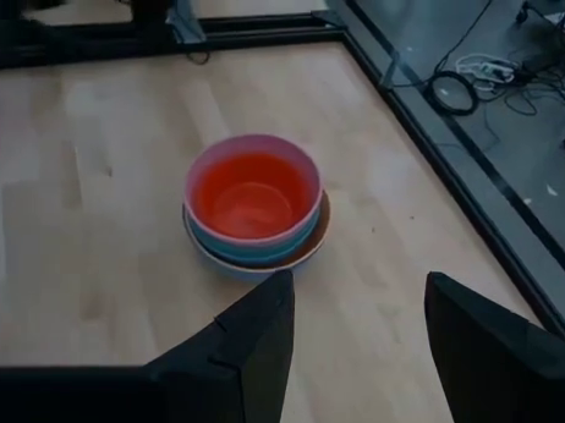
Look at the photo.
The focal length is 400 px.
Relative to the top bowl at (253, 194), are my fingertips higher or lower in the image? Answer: lower
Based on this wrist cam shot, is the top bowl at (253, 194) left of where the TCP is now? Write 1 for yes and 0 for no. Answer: 1
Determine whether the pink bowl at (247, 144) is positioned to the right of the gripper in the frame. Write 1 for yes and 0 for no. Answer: 0
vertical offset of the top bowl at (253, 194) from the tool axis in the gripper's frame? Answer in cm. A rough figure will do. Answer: 9 cm down
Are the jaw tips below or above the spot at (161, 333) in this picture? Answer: above
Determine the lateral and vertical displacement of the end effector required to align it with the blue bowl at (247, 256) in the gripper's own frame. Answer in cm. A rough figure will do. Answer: 8 cm left, 12 cm down
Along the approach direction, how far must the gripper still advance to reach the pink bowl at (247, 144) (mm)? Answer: ~377 mm
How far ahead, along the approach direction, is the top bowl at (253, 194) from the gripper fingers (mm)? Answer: ~380 mm
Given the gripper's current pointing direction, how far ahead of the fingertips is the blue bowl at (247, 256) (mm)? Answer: ~282 mm
